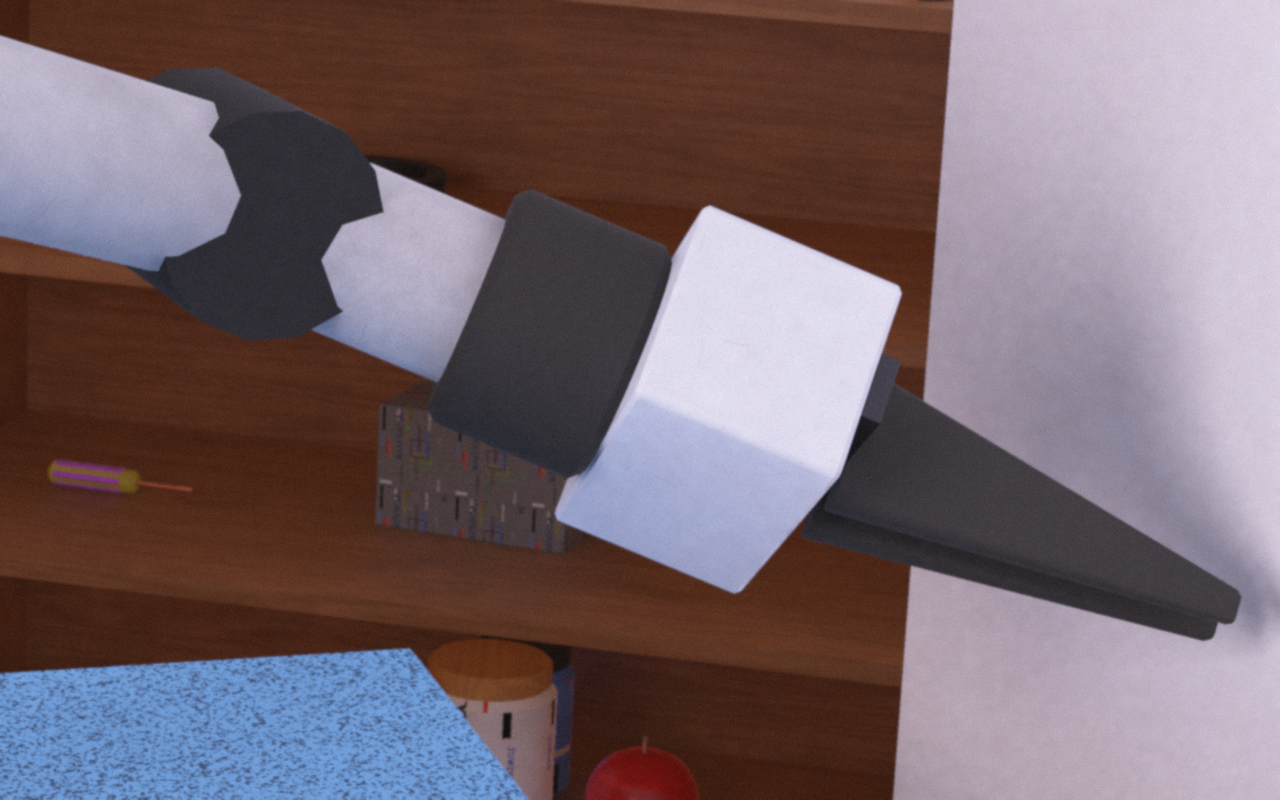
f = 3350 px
| distance camera to the surface at (685, 320) | 86.5 cm. |
| distance camera to the surface at (679, 237) | 209.1 cm. |
| distance camera to the surface at (768, 499) | 88.5 cm. |
| distance camera to the surface at (1194, 607) | 91.6 cm. |
| distance camera to the surface at (985, 455) | 91.2 cm. |
| distance camera to the surface at (1218, 195) | 96.8 cm. |
